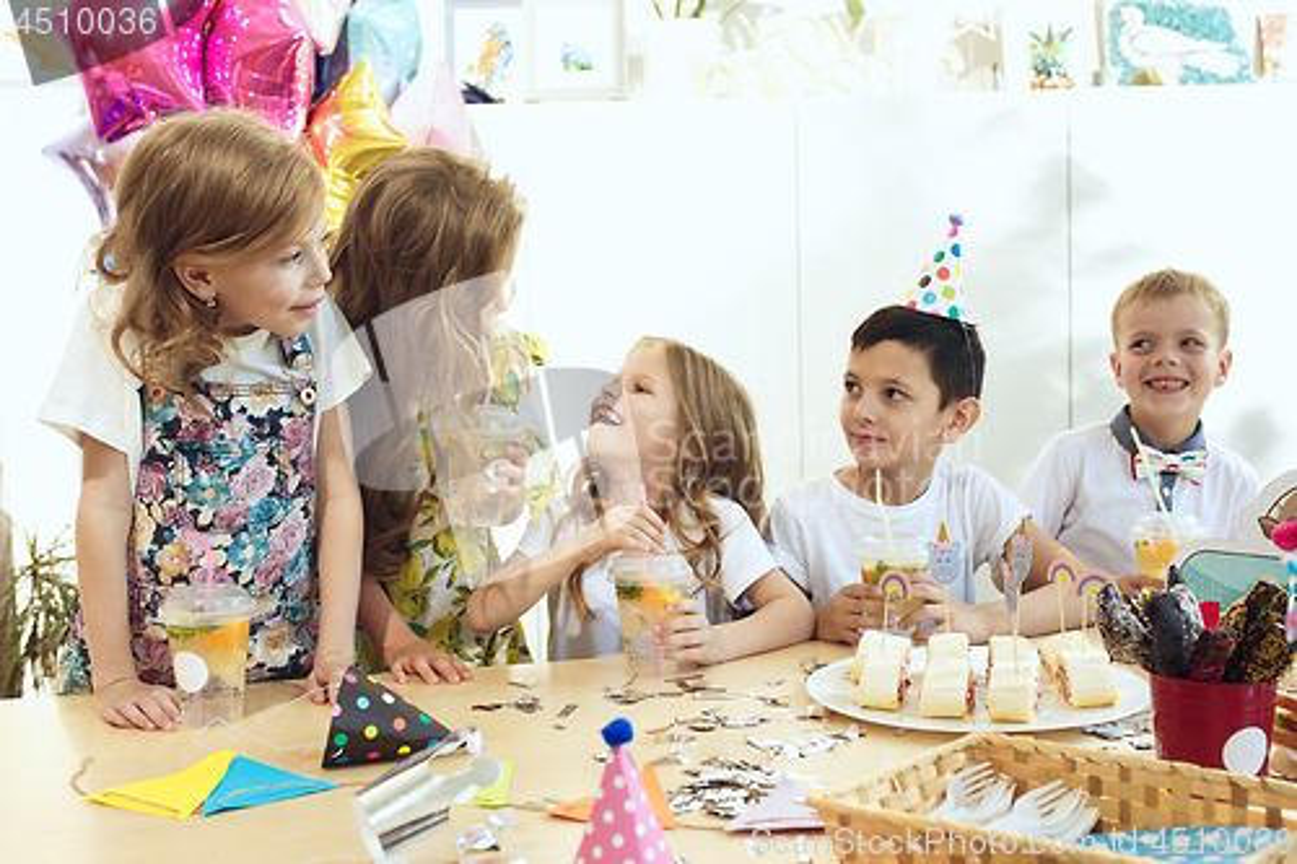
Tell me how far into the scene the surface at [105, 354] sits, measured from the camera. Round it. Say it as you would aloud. One hundred sixty-seven centimetres.
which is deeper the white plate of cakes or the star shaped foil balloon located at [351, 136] The star shaped foil balloon.
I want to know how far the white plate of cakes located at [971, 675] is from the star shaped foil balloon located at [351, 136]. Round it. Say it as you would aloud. One hundred fifty centimetres.
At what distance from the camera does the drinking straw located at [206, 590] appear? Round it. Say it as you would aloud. One hundred fifty-six centimetres.
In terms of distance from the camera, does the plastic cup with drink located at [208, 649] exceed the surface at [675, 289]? No.
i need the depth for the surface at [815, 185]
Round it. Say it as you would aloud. Three hundred twenty-five centimetres.
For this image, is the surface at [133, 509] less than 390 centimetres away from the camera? Yes.
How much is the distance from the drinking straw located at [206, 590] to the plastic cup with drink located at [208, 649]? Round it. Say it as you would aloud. Six centimetres.
